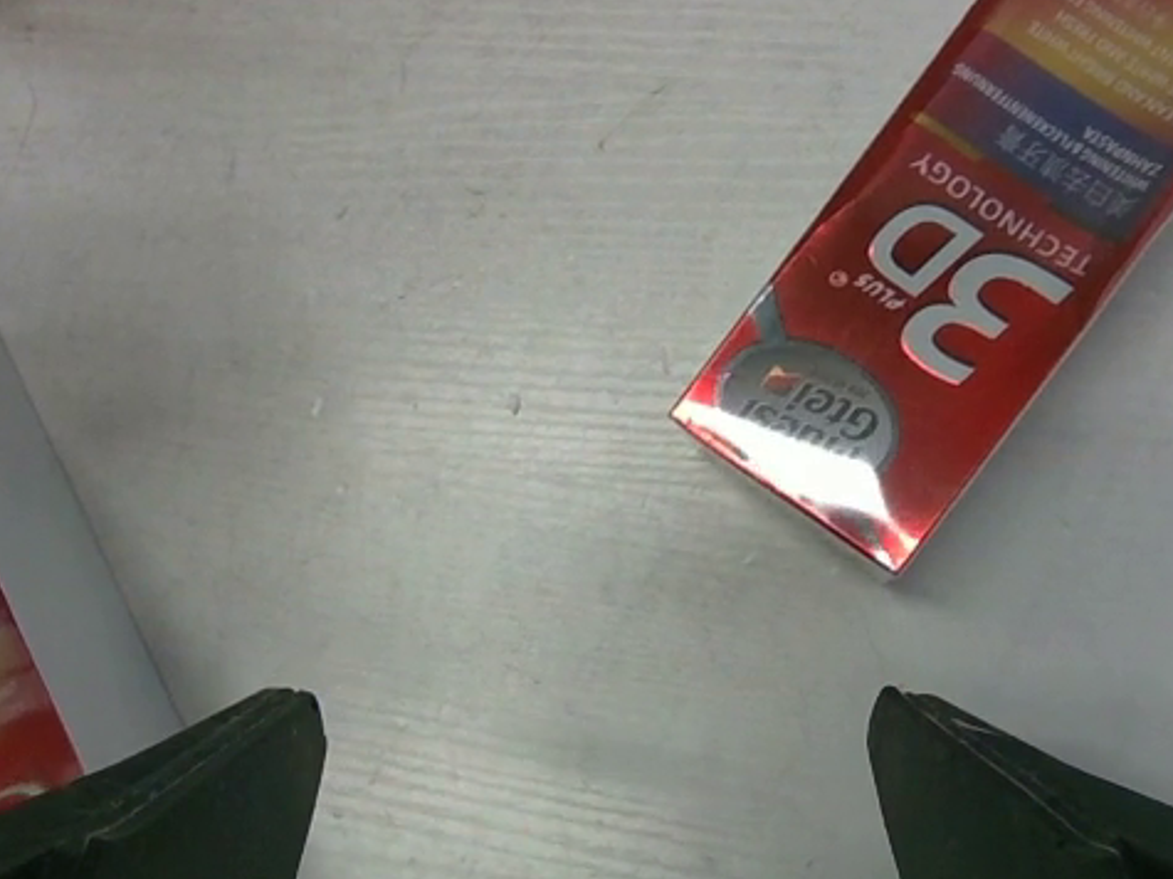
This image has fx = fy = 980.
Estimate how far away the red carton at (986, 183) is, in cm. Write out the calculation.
Actual span: about 5.2 cm
Endpoints: (896, 115), (1116, 283)
Span in the image = sqrt((1116 - 896)^2 + (283 - 115)^2) = 277 px
Depth = focal length * actual span / span in the image = 980 * 5.2 / 277 = 18.4 cm
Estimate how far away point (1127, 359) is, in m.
0.214
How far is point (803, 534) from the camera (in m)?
0.229
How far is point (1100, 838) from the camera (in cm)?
8.6
